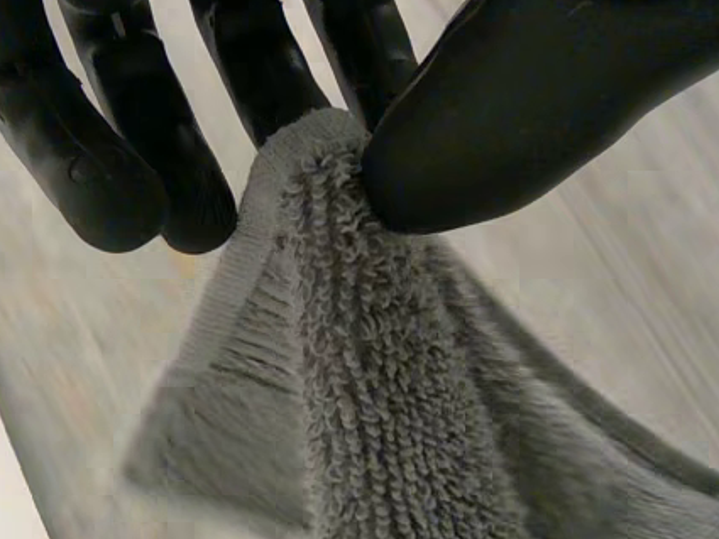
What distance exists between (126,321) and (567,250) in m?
0.416

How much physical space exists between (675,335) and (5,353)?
618mm

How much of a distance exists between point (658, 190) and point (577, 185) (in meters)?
0.073

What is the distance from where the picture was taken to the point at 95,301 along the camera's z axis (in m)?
0.619

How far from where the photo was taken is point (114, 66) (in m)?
0.135

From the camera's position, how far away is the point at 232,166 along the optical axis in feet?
2.194

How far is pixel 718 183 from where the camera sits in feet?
2.086

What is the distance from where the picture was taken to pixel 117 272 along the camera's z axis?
2.048ft

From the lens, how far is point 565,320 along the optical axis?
2.011ft

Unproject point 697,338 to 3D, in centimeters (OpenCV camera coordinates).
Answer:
(29.6, 6.1, 60.9)

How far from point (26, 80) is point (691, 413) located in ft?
2.014

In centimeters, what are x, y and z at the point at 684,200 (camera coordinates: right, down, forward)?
(29.7, -6.4, 63.3)

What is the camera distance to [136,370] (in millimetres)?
606

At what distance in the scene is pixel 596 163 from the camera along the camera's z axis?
2.101 feet

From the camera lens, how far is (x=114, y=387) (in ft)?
1.981

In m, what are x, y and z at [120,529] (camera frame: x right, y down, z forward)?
(-0.213, 0.233, 0.580)
